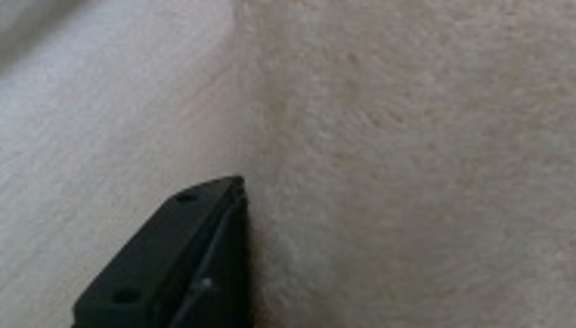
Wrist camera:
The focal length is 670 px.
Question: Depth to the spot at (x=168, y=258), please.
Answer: 77 mm

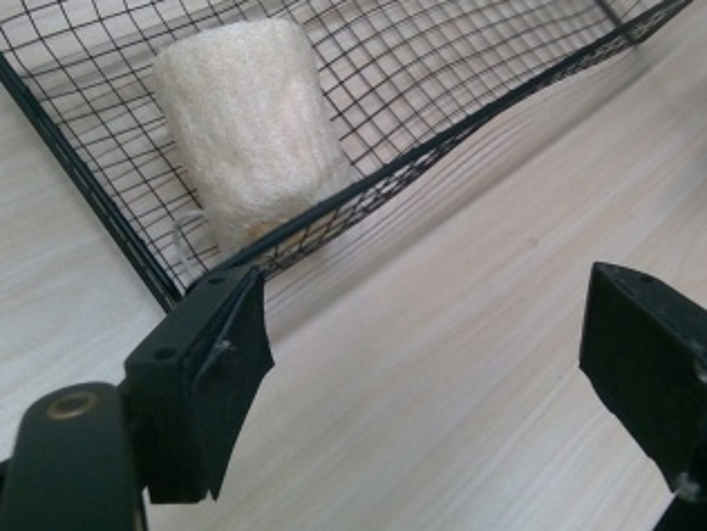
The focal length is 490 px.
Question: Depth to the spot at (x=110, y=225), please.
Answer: 206 mm

